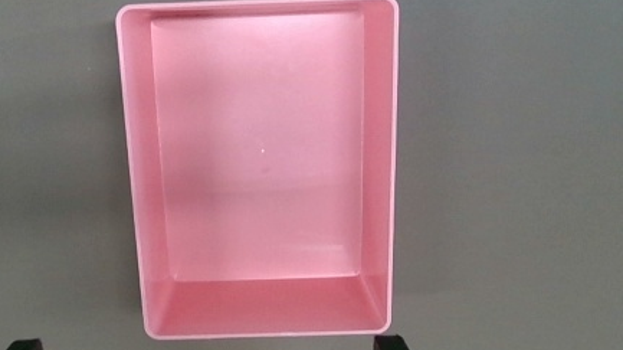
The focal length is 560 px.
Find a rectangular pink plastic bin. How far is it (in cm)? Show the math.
Position in the image: (261, 101)
Endpoints: (131, 172), (395, 163)
Apparent size = sqrt((395 - 131)^2 + (172 - 163)^2) = 264 px
True size: about 25.1 cm
Distance = focal length * true size / apparent size = 560 * 25.1 / 264 = 53.2 cm
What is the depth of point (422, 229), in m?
0.621
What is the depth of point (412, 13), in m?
0.564
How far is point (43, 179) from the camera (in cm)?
61.5
